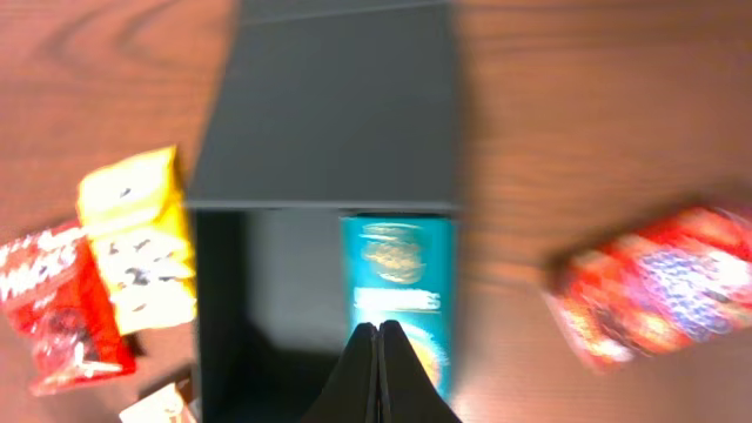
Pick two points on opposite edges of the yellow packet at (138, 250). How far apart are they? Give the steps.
Physical size ≈ 16.8 cm
Endpoints: (123, 160), (152, 327)
Size in pixels = √((152 - 123)² + (327 - 160)²) = 169 px
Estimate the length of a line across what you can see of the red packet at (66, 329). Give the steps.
Physical size ≈ 16.1 cm
Endpoints: (33, 235), (85, 382)
Size in pixels = √((85 - 33)² + (382 - 235)²) = 156 px
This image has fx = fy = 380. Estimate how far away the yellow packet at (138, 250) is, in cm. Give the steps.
Distance = focal length · physical size / size in pixels = 380 · 16.8 / 169 = 37.8 cm
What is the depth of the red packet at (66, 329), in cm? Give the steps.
Distance = focal length · physical size / size in pixels = 380 · 16.1 / 156 = 39.2 cm
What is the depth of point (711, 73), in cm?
28.0
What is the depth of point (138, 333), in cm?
39.7
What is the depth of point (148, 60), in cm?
37.1
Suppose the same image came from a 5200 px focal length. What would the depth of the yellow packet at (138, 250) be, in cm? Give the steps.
Distance = focal length · physical size / size in pixels = 5200 · 16.8 / 169 = 516.9 cm
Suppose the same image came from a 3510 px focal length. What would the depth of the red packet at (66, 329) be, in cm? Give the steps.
Distance = focal length · physical size / size in pixels = 3510 · 16.1 / 156 = 362.3 cm
